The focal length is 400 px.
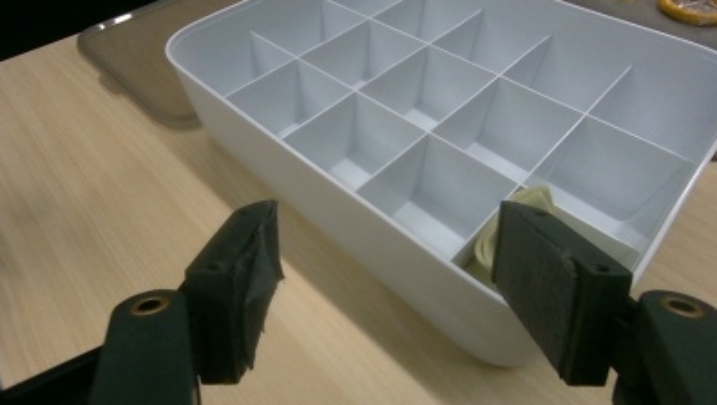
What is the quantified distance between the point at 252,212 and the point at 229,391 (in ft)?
0.511

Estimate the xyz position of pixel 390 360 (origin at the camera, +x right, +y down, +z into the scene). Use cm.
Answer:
(1.7, 8.5, 21.1)

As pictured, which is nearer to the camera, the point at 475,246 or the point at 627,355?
the point at 627,355

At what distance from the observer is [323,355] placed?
21.3 cm

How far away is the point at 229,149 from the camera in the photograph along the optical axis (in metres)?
0.290

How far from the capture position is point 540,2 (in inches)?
11.66

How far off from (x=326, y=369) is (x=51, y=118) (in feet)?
1.095

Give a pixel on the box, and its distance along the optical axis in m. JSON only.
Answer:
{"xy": [366, 100], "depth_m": 0.259}

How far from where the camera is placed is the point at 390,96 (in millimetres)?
300

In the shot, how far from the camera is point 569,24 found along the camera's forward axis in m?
0.289

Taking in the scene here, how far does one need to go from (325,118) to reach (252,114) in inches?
2.57

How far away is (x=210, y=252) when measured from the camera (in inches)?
2.86

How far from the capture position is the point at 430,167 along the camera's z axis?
25.3cm

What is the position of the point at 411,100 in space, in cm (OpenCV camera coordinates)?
(4.4, -8.4, 32.4)

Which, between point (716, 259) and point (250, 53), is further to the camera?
point (250, 53)

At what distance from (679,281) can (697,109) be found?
112 millimetres

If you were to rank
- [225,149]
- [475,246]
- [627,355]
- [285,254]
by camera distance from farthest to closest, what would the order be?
[225,149] → [285,254] → [475,246] → [627,355]

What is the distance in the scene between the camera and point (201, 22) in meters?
0.281
